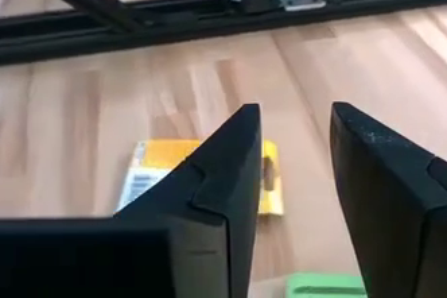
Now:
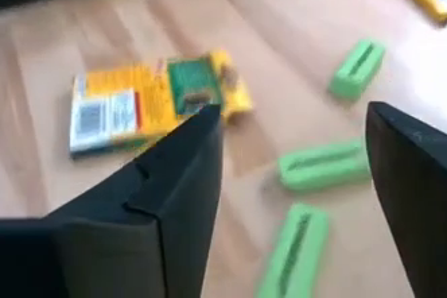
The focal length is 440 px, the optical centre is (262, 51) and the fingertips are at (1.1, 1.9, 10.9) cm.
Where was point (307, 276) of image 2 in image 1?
out of view
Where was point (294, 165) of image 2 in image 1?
[303, 289]
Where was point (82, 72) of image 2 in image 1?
[146, 135]
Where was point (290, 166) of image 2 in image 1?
[299, 289]
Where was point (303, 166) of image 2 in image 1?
[311, 292]
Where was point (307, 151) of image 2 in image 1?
[319, 278]
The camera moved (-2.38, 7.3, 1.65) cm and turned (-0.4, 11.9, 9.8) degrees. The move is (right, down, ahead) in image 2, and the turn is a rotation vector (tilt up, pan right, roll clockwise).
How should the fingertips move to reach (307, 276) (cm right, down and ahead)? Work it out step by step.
Same point in image 1: out of view, so can't triangulate
Depth ≈ 19.4 cm
Right of the camera = (x - centre x) × depth / focal length = (307 - 262) × 19.4 / 440 = 2.0 cm
Down from the camera = (y - centre y) × depth / focal length = (276 - 51) × 19.4 / 440 = 9.9 cm
Offset = (right, down, depth) - fingertips = (2.0, 9.9, 19.4) - (1.1, 1.9, 10.9) = (0.9, 8.0, 8.5) cm
Would the fingertips close on that exact spot? no
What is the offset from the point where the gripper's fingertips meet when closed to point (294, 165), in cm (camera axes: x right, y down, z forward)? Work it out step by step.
Same point in image 1: (303, 289)
Lens distortion: small
Without the rotation = (303, 289) rotated by (0.4, -11.9, -9.8) degrees = (251, 281)
Parallax in y = 281 - 165 = 116 px
Pixels from centre = 281 - 51 = 230 px
Depth = (focal length × move down - pixels from centre × move ahead) / parallax = (440 × 7.3 - 230 × 1.65) / 116 = (3212 - 379.5) / 116 = 2832.5 / 116 = 24.4 cm
Right of the camera = (x - centre x) × depth / focal length = (294 - 262) × 24.4 / 440 = 1.8 cm
Down from the camera = (y - centre y) × depth / focal length = (165 - 51) × 24.4 / 440 = 6.3 cm
Offset = (right, down, depth) - fingertips = (1.8, 6.3, 24.4) - (1.1, 1.9, 10.9) = (0.7, 4.4, 13.5) cm
Would the fingertips close on that exact spot? no
